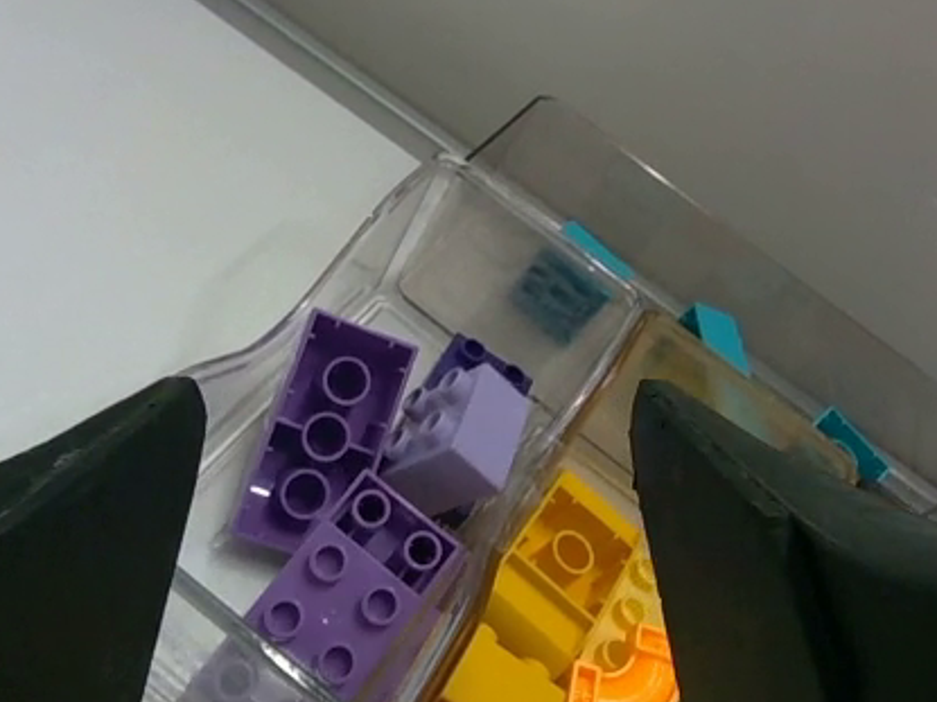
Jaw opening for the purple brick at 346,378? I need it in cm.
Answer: 3.0 cm
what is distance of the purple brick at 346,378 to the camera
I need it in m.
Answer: 0.244 m
